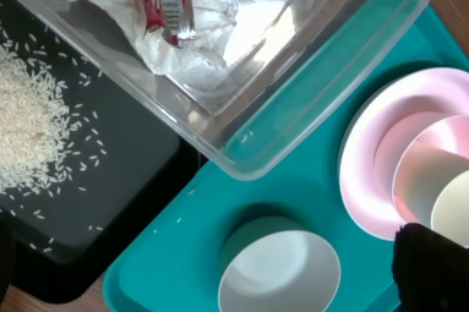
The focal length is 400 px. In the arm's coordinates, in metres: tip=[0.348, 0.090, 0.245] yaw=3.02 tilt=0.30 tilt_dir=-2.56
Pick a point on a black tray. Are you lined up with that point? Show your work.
Black tray: pixel (55, 274)
Spot straight below the gripper: (145, 86)
Gap right in the image ~ -0.081 m
Gap up in the image ~ -0.192 m
Image right, in the arm's axes = (cos(yaw), sin(yaw)) = (cos(3.02), sin(3.02)) = (-0.993, 0.121)
Image up, in the arm's axes = (-sin(yaw), cos(yaw)) = (-0.121, -0.993)
Move = gap right * image right + gap up * image up = -0.081 * (-0.993, 0.121) + (-0.192) * (-0.121, -0.993) = (0.104, 0.181) m
Goal = tip + move = (0.348, 0.090) + (0.104, 0.181) = (0.452, 0.271) m
Distance to move = sqrt(0.104**2 + 0.181**2) = 0.209 m
Lined up (within 0.02 m)? 0.209 >= 0.02, so no
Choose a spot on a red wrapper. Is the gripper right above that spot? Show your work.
Red wrapper: pixel (168, 11)
Spot straight below the gripper: (145, 86)
Gap right in the image ~ 0.021 m
Gap up in the image ~ 0.043 m
Image right, in the arm's axes = (cos(yaw), sin(yaw)) = (cos(3.02), sin(3.02)) = (-0.993, 0.121)
Image up, in the arm's axes = (-sin(yaw), cos(yaw)) = (-0.121, -0.993)
Move = gap right * image right + gap up * image up = 0.021 * (-0.993, 0.121) + 0.043 * (-0.121, -0.993) = (-0.026, -0.040) m
Goal = tip + move = (0.348, 0.090) + (-0.026, -0.040) = (0.322, 0.050) m
Distance to move = sqrt((-0.026)**2 + (-0.040)**2) = 0.048 m
Lined up (within 0.02 m)? 0.048 >= 0.02, so no
